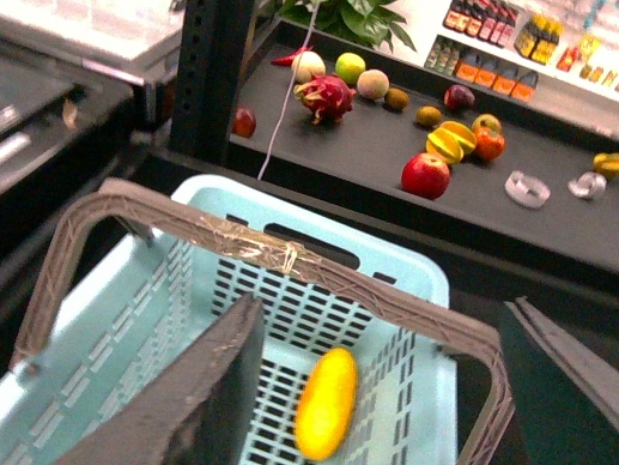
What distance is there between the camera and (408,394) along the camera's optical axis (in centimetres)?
41.4

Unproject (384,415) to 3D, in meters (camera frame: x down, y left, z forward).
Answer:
(0.169, -0.070, 0.443)

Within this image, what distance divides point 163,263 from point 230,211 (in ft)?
0.316

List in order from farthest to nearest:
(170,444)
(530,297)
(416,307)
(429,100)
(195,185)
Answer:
(429,100)
(530,297)
(195,185)
(416,307)
(170,444)

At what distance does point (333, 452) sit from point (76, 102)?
55.2 cm

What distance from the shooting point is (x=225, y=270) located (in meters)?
0.549

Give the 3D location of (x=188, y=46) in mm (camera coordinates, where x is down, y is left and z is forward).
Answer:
(-255, 165, 655)

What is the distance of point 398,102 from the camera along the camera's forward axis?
4.269ft

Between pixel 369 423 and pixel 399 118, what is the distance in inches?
38.53

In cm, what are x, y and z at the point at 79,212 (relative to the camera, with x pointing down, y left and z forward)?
(-1.1, 13.2, 28.1)

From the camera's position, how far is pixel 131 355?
43.6 centimetres

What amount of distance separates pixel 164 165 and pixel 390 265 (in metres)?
0.417

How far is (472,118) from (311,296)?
3.564 ft

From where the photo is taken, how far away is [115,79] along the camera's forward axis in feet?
2.321

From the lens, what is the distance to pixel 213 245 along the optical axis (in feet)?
0.890

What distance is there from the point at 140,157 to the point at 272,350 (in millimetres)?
357

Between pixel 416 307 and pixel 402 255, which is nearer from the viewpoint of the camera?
pixel 416 307

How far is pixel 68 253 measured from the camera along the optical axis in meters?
0.284

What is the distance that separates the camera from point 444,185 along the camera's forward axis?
3.197ft

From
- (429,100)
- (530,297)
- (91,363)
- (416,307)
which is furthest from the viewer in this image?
(429,100)

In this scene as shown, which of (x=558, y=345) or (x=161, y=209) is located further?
(x=161, y=209)

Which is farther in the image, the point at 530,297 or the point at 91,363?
the point at 530,297

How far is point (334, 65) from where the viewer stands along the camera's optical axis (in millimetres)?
1434
